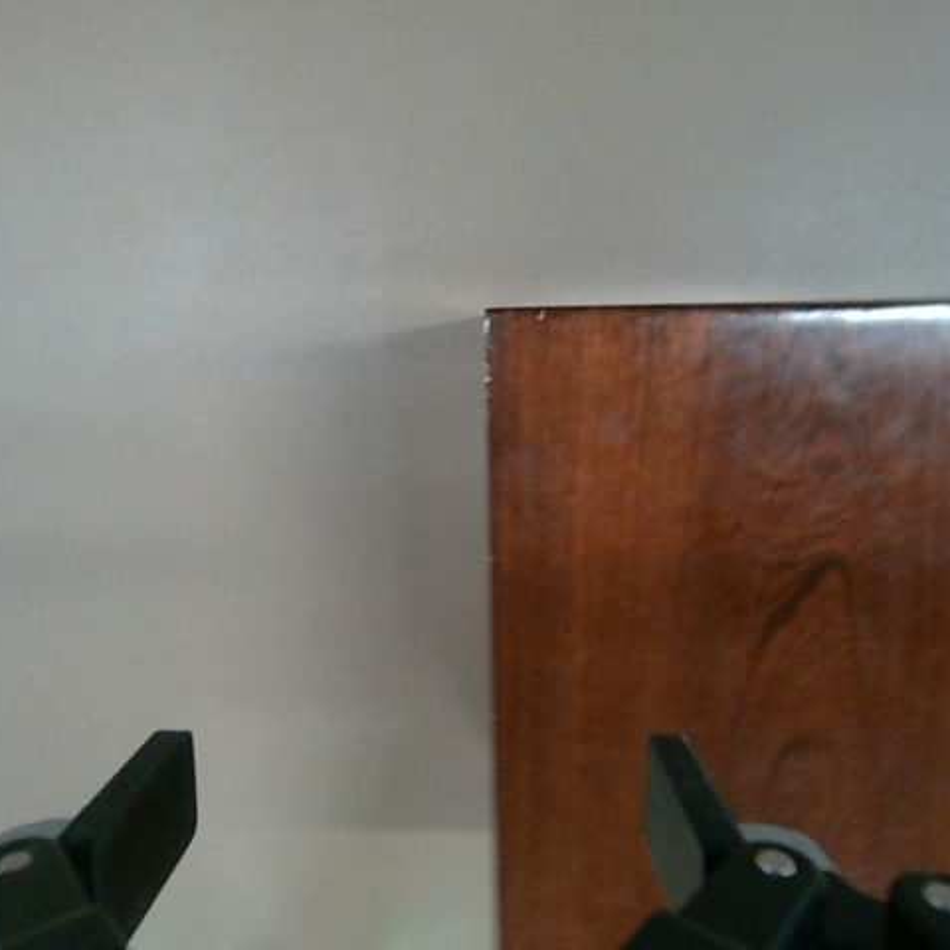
hmm, the box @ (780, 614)... left of my hand or right?
Right.
Depth of the box from the viewer?
0.357 meters.
